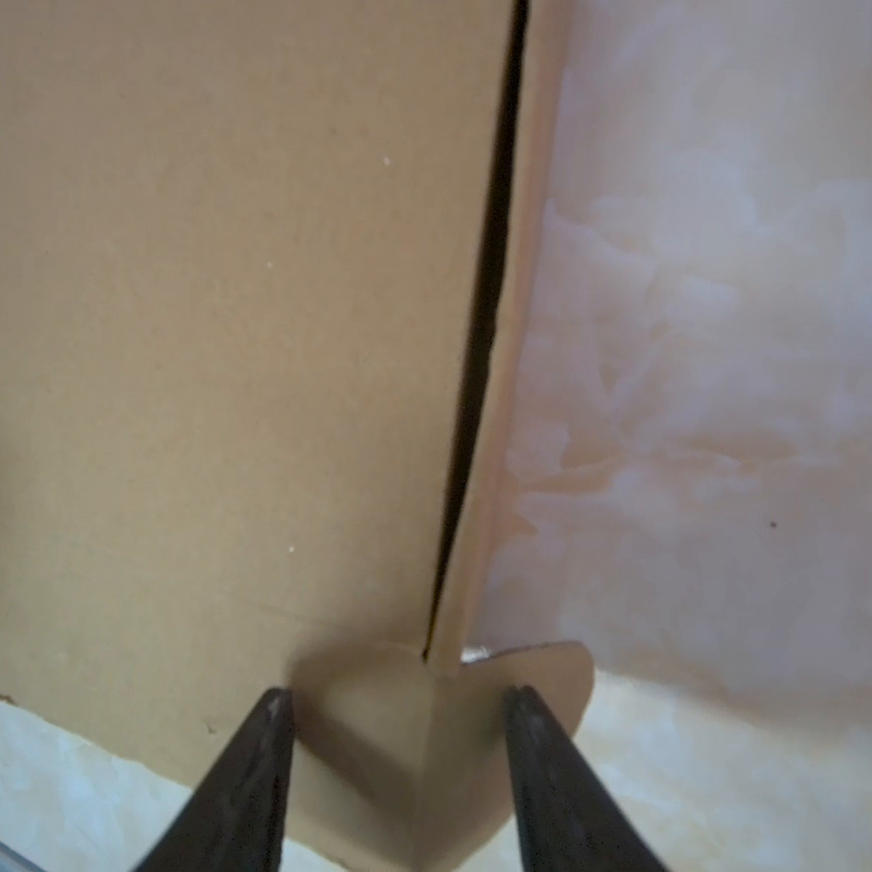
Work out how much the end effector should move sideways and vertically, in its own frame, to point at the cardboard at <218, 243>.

Left 3.2 centimetres and up 7.7 centimetres.

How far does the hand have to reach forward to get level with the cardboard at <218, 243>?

Approximately 3.6 centimetres.

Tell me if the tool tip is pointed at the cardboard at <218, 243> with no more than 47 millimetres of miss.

Nope.

